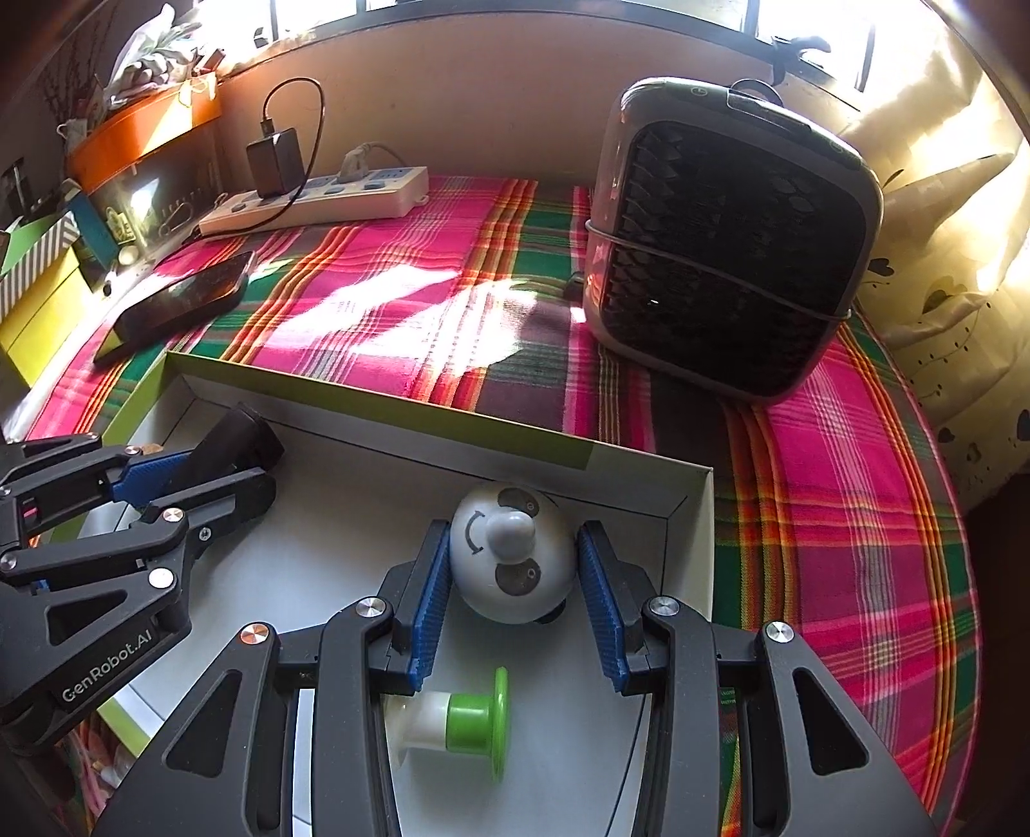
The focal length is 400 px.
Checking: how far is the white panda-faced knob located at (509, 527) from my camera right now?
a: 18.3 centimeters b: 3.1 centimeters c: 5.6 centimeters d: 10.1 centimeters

d

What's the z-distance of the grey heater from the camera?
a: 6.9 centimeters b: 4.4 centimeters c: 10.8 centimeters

c

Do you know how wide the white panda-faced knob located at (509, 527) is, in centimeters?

1.3 centimeters.

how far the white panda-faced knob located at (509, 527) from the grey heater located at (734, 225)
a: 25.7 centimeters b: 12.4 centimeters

b

